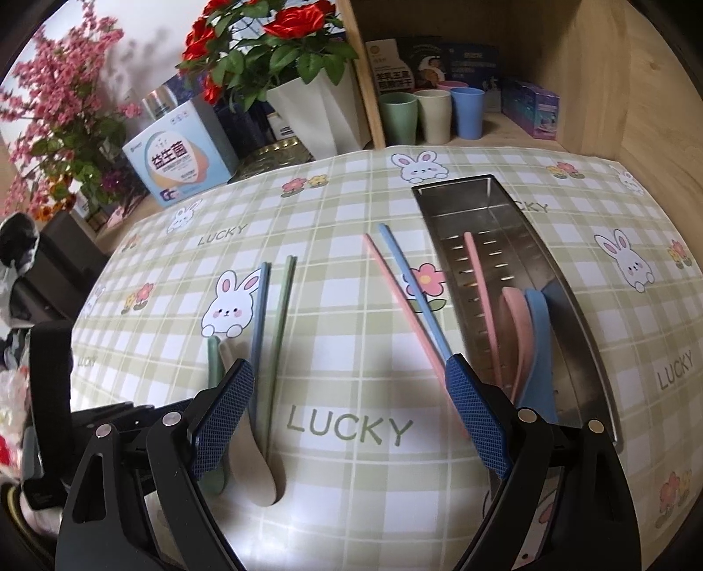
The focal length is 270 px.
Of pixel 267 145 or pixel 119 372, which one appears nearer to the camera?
pixel 119 372

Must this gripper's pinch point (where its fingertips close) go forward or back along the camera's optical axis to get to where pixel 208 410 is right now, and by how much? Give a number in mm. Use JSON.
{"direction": "back", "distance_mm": 55}

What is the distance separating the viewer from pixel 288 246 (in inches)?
12.47

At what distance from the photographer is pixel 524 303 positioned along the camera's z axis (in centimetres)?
18.1

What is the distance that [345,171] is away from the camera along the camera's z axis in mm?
399

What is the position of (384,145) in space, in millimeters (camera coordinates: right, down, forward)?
(63, -249, 412)

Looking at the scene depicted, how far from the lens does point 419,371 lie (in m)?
0.193

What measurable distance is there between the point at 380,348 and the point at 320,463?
0.101 metres

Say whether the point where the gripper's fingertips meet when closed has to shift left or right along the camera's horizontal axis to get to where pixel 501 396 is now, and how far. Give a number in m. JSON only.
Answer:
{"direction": "right", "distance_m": 0.052}

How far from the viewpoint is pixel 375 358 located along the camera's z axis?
0.207 metres

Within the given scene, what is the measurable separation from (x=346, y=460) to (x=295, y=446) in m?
0.041

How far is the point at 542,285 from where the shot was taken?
18.6 cm

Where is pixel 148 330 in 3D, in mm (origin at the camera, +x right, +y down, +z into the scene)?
(-268, 52, 294)

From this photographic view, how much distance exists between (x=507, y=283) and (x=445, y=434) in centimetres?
14.1

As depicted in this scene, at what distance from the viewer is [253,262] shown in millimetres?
315

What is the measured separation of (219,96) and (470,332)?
0.497 m

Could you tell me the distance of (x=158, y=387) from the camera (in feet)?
0.772

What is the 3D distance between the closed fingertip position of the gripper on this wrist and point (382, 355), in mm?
84

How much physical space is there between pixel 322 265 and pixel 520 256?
20.2 cm

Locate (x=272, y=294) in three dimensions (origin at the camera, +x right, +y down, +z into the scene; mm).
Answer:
(-78, 2, 276)

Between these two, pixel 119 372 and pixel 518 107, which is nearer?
pixel 119 372

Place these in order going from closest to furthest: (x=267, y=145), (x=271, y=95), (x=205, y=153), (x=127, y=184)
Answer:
(x=271, y=95), (x=205, y=153), (x=267, y=145), (x=127, y=184)

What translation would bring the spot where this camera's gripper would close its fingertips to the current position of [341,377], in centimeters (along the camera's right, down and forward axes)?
(-0.6, 3.0, 7.5)

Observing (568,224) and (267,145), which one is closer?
(568,224)

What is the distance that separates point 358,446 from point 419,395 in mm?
57

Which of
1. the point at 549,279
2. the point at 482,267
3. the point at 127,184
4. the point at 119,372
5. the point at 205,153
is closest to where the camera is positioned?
the point at 549,279

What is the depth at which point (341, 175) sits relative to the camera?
15.49 inches
